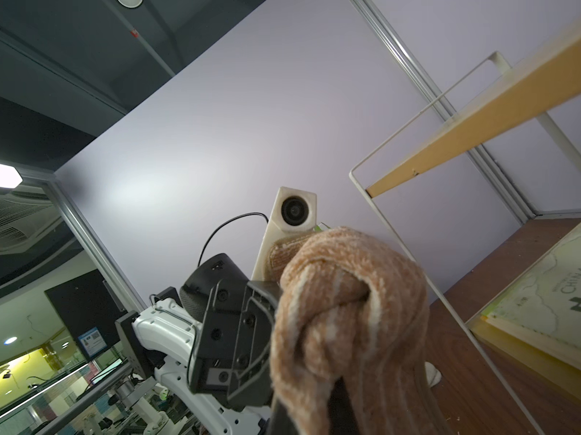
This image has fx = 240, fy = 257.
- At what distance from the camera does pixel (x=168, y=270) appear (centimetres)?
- 72.2cm.
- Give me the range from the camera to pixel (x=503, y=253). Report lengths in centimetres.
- 58.3cm.
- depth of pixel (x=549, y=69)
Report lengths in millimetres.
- 69mm.
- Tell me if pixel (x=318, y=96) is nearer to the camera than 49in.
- Yes.
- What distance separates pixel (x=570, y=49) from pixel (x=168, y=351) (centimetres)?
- 44.6cm.
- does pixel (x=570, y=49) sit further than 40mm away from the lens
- Yes.
